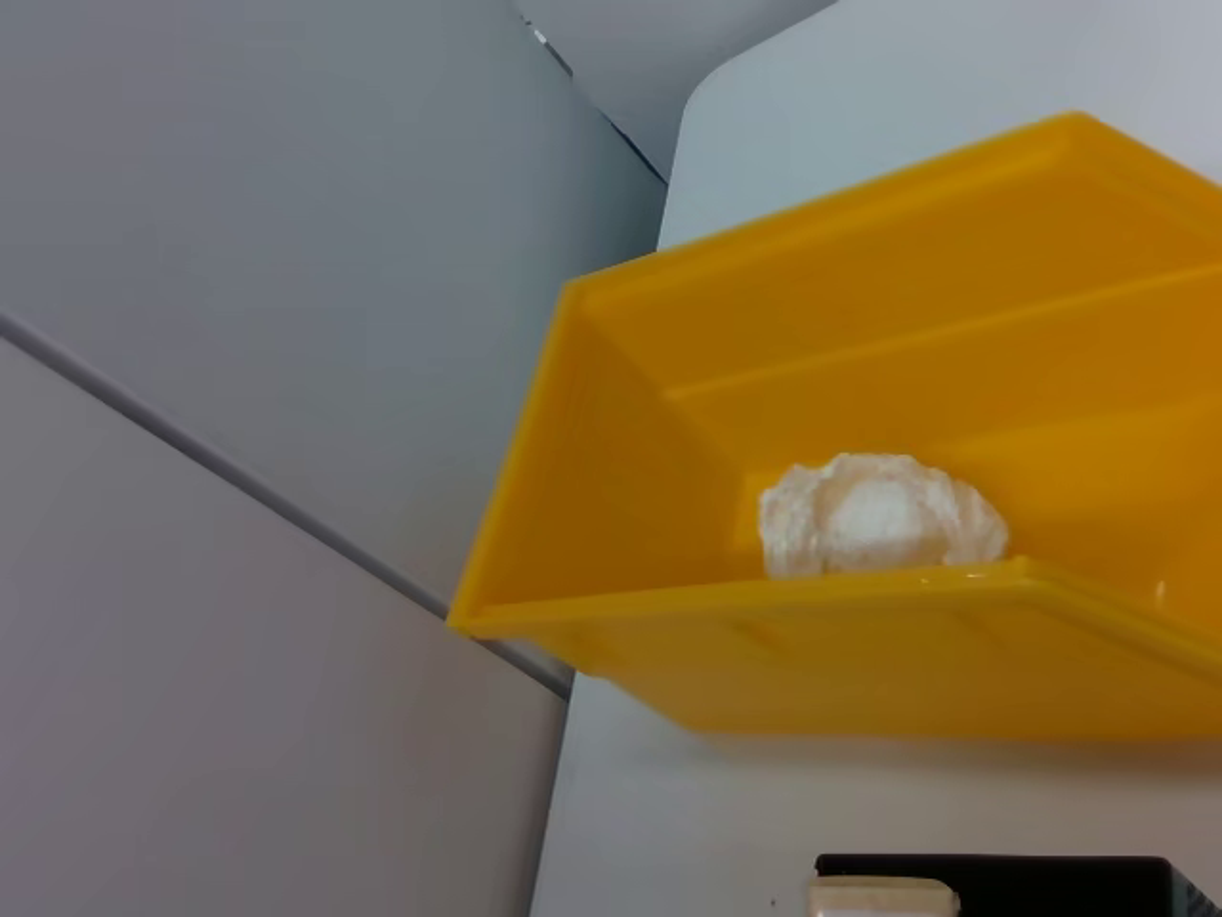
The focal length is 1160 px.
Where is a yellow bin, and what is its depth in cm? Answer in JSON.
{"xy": [999, 310], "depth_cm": 35.6}
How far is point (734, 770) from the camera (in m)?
0.408
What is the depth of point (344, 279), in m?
0.466
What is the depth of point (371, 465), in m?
0.439
